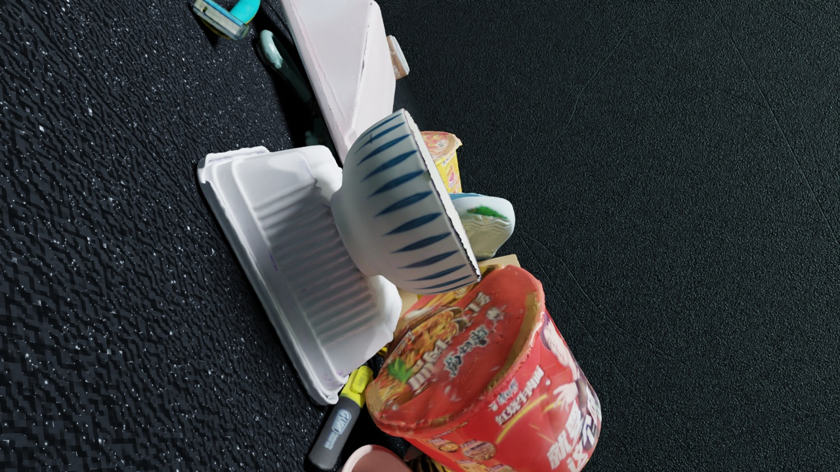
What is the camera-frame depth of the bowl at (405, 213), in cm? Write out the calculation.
Edges: (372, 125), (448, 291)
Physical span parallel to the image plane ≈ 11.4 cm
Span in pixels = √((448 - 372)² + (291 - 125)²) = 183 px
Focal length ≈ 600 px
Depth = focal length · physical span / span in pixels = 600 · 11.4 / 183 = 37.4 cm
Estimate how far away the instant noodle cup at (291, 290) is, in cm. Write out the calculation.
Edges: (209, 154), (337, 401)
Physical span parallel to the image plane ≈ 19.2 cm
Span in pixels = √((337 - 209)² + (401 - 154)²) = 278 px
Depth = focal length · physical span / span in pixels = 600 · 19.2 / 278 = 41.4 cm
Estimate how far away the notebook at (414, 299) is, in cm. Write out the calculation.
Edges: (401, 303), (516, 255)
Physical span parallel to the image plane ≈ 13.5 cm
Span in pixels = √((516 - 401)² + (303 - 255)²) = 125 px
Depth = focal length · physical span / span in pixels = 600 · 13.5 / 125 = 64.8 cm
